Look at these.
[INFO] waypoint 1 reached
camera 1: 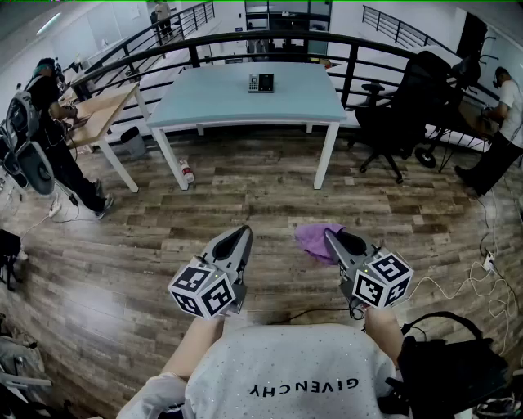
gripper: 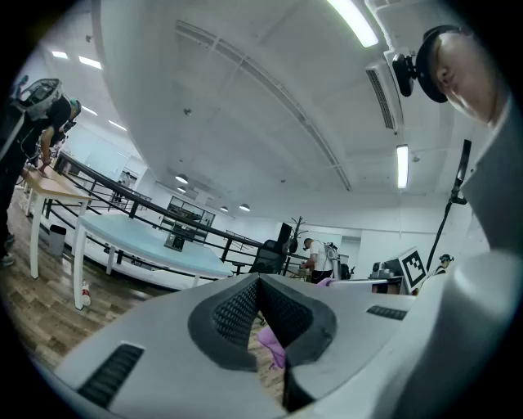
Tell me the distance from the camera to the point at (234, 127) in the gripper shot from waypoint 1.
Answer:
Depth: 7.8 feet.
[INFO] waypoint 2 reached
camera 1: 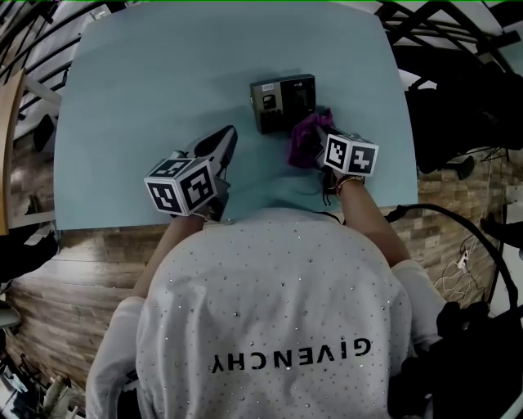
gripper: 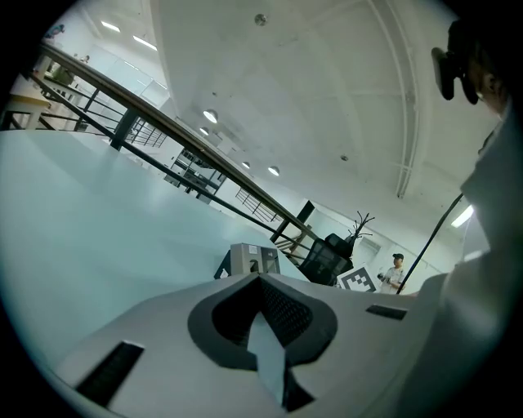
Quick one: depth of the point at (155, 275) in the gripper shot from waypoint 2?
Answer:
0.4 feet from the camera.
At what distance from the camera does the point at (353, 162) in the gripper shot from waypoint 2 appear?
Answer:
Close to 7.6 feet.
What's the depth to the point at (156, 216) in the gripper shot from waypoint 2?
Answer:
Estimated at 0.8 feet.
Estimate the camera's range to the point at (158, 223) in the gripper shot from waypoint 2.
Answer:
Approximately 0.8 feet.
